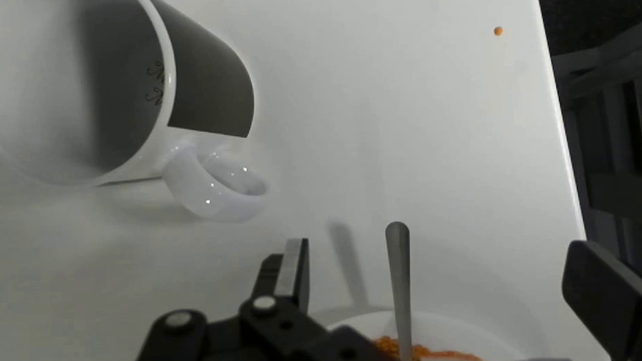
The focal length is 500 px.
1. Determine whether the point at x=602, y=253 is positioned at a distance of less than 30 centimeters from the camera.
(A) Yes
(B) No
(A) Yes
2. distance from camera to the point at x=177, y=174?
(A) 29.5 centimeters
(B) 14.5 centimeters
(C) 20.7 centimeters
(C) 20.7 centimeters
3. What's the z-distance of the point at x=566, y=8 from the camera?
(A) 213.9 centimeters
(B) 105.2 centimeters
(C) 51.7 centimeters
(B) 105.2 centimeters
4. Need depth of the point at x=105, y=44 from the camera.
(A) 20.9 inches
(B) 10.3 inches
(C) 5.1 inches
(B) 10.3 inches
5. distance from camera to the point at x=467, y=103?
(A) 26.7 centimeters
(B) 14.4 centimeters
(A) 26.7 centimeters
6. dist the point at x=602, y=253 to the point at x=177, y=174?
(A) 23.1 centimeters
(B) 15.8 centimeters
(B) 15.8 centimeters
